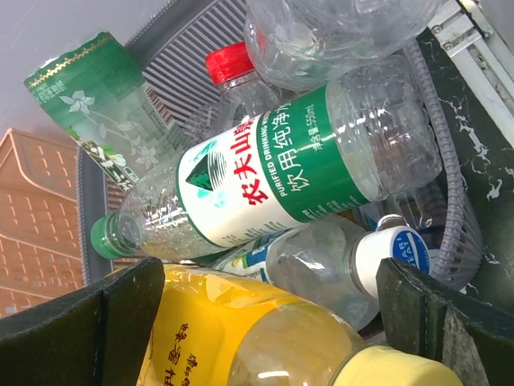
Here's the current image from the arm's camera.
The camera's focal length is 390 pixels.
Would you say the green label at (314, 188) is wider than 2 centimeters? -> yes
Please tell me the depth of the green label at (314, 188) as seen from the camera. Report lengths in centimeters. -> Roughly 17.7 centimeters from the viewpoint.
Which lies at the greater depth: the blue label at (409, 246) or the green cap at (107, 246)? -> The green cap, it's more distant.
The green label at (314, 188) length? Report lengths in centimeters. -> Probably 5.6 centimeters.
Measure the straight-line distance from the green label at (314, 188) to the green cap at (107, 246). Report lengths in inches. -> Roughly 6.1 inches.
